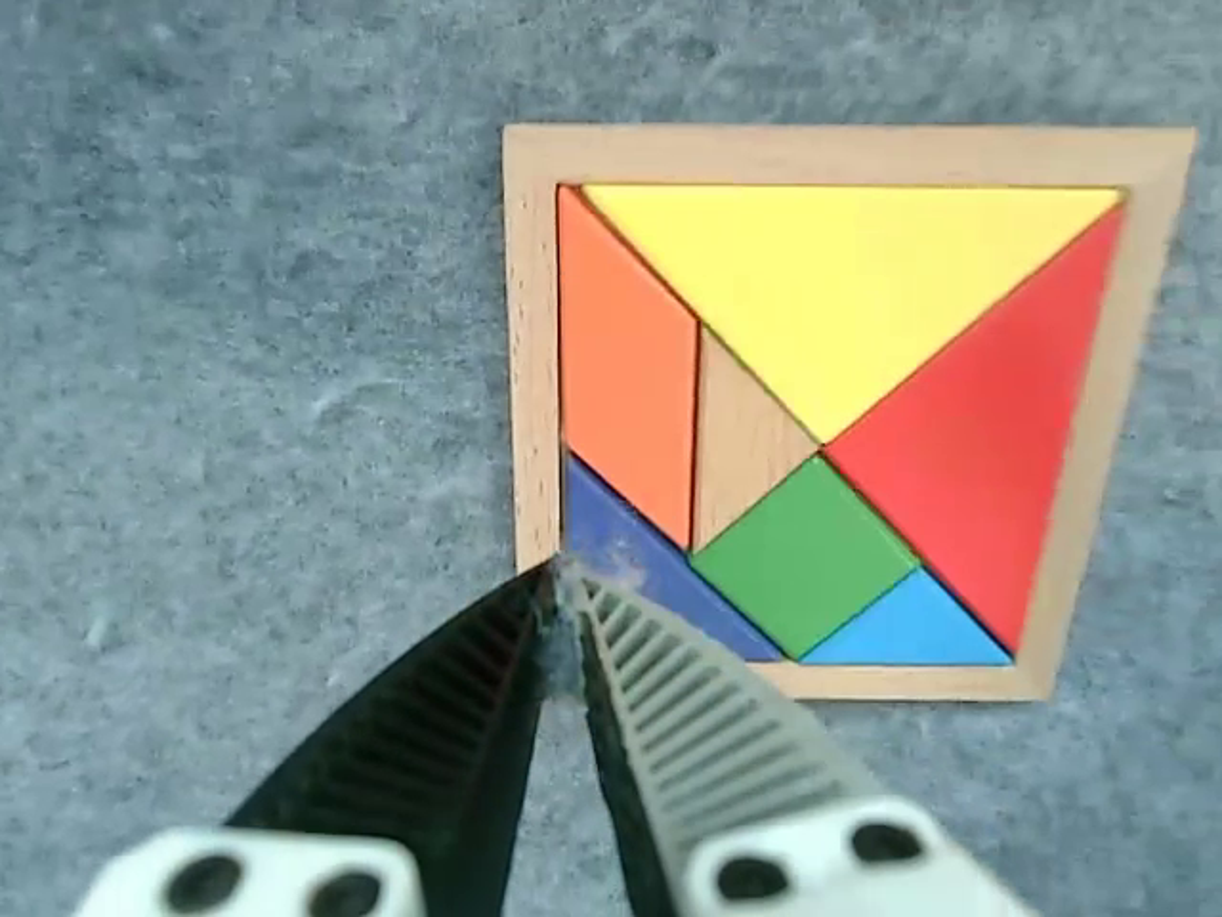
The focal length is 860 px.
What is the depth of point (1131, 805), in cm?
21.7
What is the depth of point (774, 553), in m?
0.182
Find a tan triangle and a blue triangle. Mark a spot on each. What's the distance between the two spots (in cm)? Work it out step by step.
Tan triangle: pixel (749, 440), depth ~ 17.3 cm
Blue triangle: pixel (608, 533), depth ~ 18.2 cm
Difference across the image ~ 3.4 cm
Depth difference = 18.2 - 17.3 = 0.9 cm
Distance = sqrt(difference across the image**2 + depth difference**2) = sqrt(3.4**2 + 0.9**2) = 3.5 cm
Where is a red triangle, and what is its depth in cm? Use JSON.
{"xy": [957, 453], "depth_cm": 17.4}
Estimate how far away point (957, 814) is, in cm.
21.9
